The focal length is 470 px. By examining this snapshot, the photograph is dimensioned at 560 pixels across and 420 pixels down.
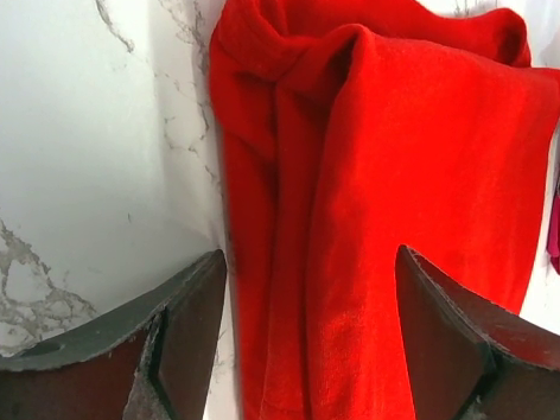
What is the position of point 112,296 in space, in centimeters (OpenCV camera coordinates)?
(-4.6, 2.4, 13.2)

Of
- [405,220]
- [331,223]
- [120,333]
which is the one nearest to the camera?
[120,333]

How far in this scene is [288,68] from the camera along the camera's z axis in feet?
0.422

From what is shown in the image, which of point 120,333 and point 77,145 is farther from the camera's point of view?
point 77,145

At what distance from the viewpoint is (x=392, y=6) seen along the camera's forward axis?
0.174 metres

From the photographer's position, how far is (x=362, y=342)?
0.494ft

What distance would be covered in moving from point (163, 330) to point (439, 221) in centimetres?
14.3

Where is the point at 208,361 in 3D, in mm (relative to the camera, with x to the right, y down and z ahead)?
(-19, 40, 126)

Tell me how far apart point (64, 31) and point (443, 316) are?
0.104 m

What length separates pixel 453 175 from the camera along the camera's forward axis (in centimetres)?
19.6

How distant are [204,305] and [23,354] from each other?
5.3 centimetres

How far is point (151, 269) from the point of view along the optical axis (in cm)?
13.8

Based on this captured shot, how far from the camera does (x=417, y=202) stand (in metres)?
0.177

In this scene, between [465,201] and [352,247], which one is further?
[465,201]

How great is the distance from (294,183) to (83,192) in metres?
0.057

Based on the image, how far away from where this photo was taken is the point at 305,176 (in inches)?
5.43

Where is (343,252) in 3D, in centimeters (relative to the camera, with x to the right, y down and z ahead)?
(1.9, 1.3, 13.9)

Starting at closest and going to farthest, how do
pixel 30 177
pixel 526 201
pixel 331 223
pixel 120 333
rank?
pixel 120 333 < pixel 30 177 < pixel 331 223 < pixel 526 201

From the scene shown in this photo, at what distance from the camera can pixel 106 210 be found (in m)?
0.125

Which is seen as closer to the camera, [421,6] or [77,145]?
[77,145]

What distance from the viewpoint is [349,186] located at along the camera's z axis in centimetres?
13.0

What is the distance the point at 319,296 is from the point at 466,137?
0.103 m

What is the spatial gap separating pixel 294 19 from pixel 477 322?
9.7 centimetres
